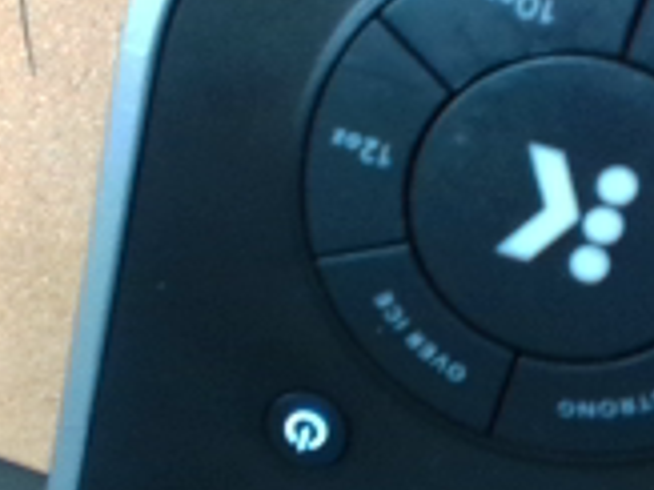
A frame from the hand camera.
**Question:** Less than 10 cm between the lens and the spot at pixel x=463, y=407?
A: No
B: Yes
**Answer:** A

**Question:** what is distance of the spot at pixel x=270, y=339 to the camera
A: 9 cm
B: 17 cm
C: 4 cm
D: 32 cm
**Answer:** B

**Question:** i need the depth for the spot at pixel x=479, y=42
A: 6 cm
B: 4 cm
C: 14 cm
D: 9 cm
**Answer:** C

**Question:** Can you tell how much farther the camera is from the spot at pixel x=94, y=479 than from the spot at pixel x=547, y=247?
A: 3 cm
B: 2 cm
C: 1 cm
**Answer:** A

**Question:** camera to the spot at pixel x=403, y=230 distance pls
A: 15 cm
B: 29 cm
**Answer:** A

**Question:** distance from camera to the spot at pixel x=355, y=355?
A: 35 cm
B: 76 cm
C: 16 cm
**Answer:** C

